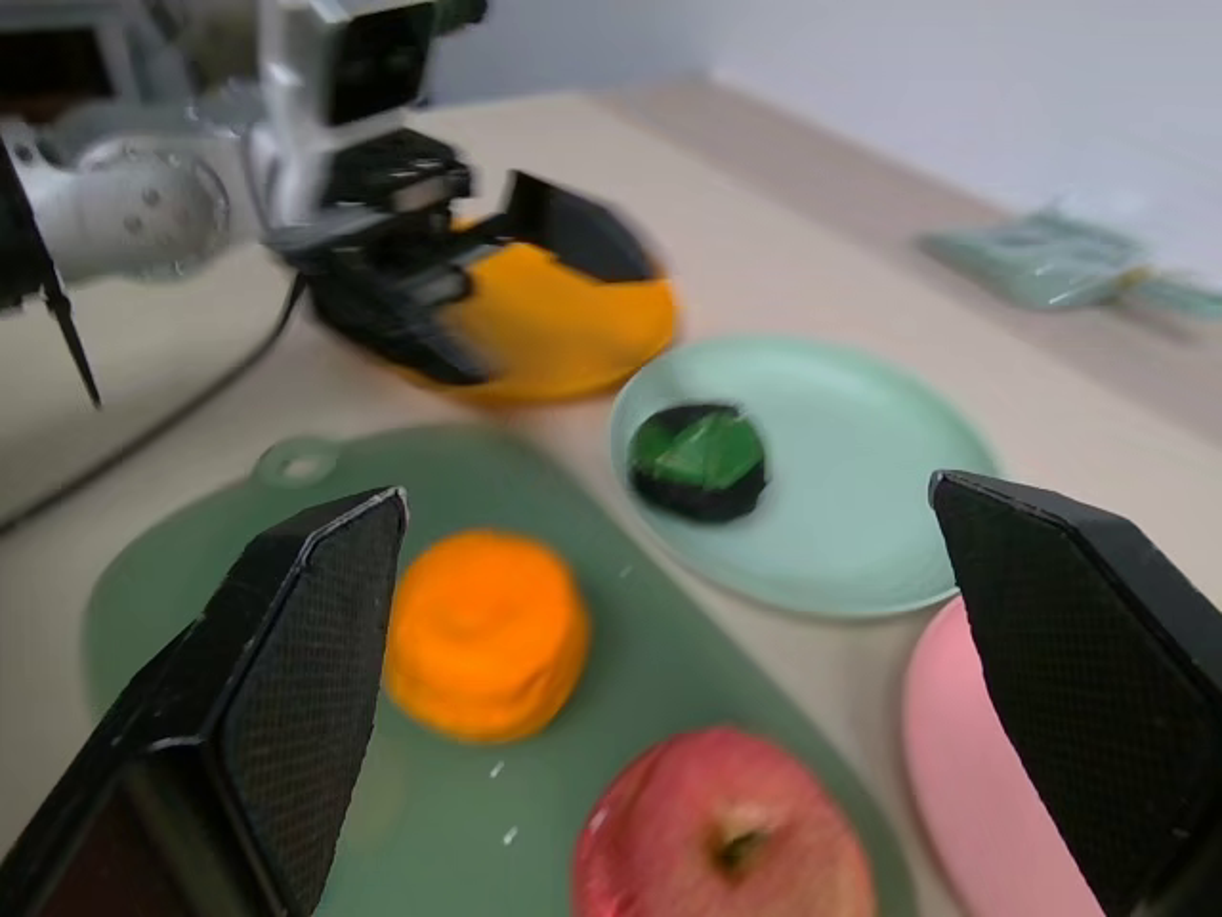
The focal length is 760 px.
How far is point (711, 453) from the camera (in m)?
0.325
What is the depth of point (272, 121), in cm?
25.7
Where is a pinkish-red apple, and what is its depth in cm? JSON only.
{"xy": [715, 826], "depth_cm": 19.4}
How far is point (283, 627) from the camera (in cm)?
6.5
